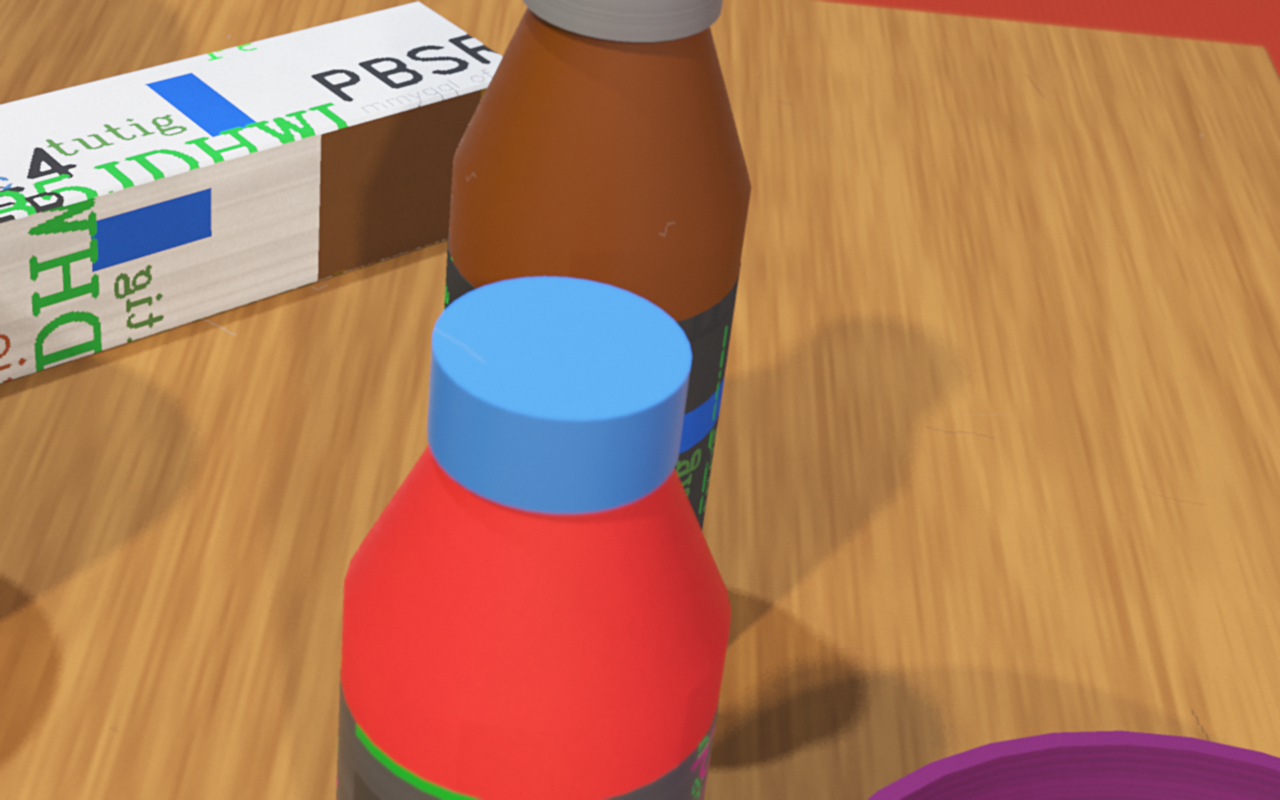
(1) How far back from the lens is the spot at pixel column 721, row 38? Tell me briefly.
Solution: About 0.620 meters from the camera.
(2) How far back from the lens is the bottle located at column 538, row 568? Tell me briefly.
Solution: About 0.259 meters from the camera.
(3) How far back from the lens is the spot at pixel column 637, row 202? Tell me briefly.
Solution: About 0.330 meters from the camera.
(4) How far back from the lens is the spot at pixel column 569, row 251? Tell me briefly.
Solution: About 0.332 meters from the camera.
